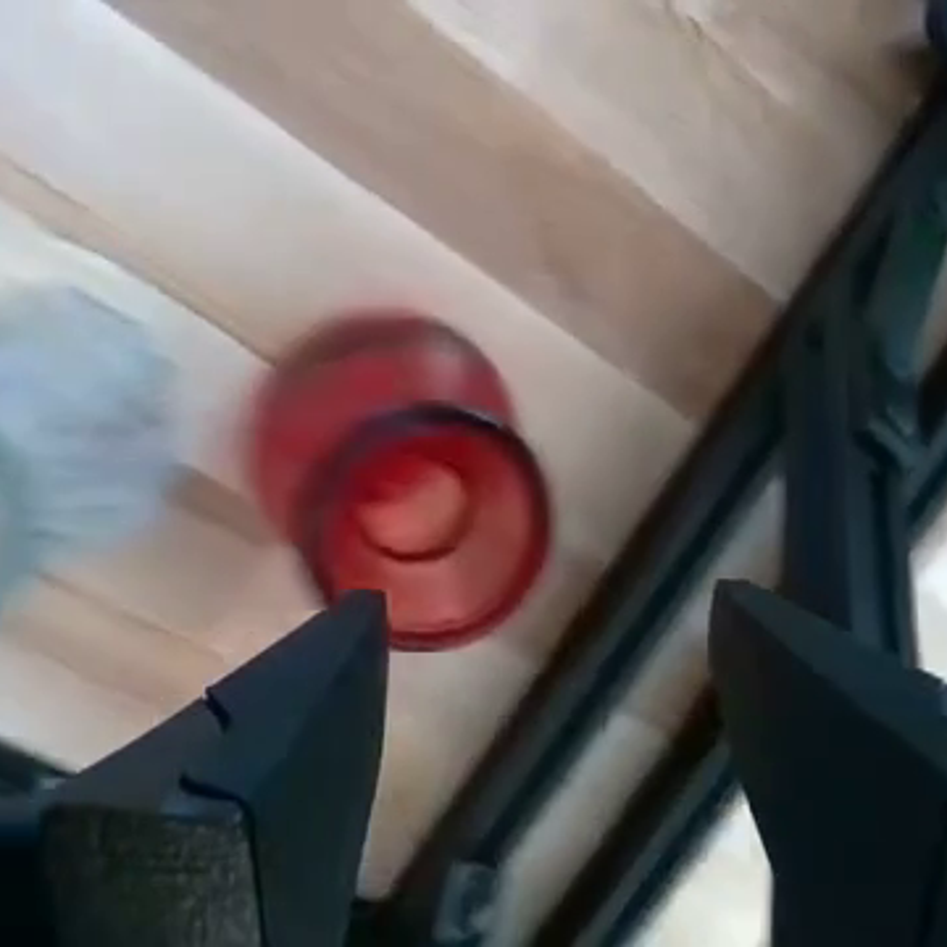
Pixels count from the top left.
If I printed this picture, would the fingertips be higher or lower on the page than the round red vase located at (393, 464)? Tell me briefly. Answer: The fingertips are lower in the picture.
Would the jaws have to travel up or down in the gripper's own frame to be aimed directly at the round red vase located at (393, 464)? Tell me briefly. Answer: It's down in the gripper's frame.
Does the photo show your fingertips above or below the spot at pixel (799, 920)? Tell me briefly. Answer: The fingertips appear above the spot at pixel (799, 920) in the photo.
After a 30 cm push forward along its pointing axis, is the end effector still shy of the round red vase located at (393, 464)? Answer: No
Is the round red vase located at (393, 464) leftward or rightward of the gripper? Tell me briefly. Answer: I'd say left.
